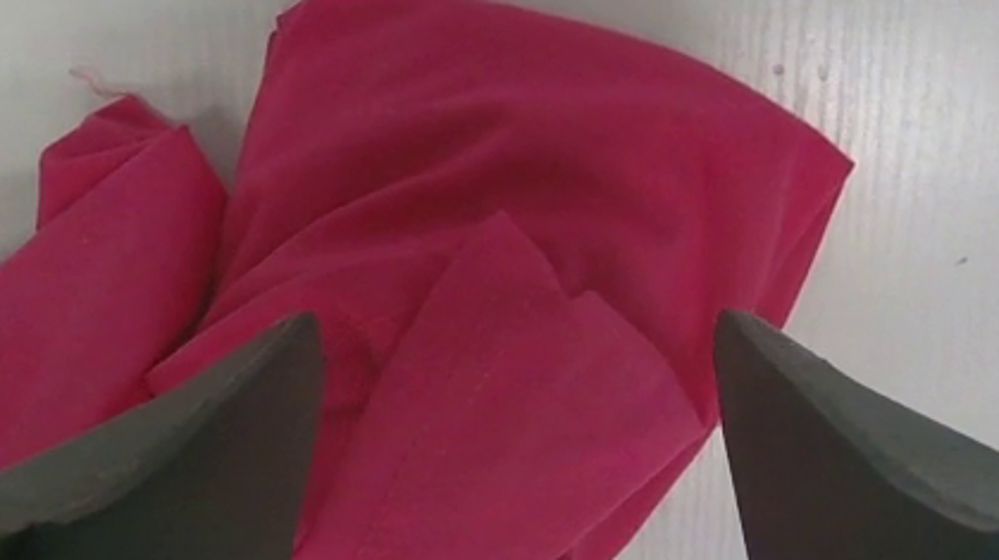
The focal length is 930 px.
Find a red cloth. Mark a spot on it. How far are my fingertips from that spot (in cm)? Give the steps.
Where the fingertips would meet: pixel (516, 336), depth ≈ 14.9 cm
Red cloth: pixel (513, 203), depth ≈ 21.3 cm
Forward = object depth - fingertip depth = 21.3 - 14.9 = 6.4 cm
Right of the fingertips ≈ -0.1 cm
Down from the fingertips ≈ -2.3 cm
Straight-line distance = sqrt(forward^2 + right^2 + down^2) = sqrt(6.4^2 + (-0.1)^2 + (-2.3)^2) = 6.8 cm
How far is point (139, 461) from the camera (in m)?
0.087
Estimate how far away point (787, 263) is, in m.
0.253
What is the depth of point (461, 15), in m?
0.244
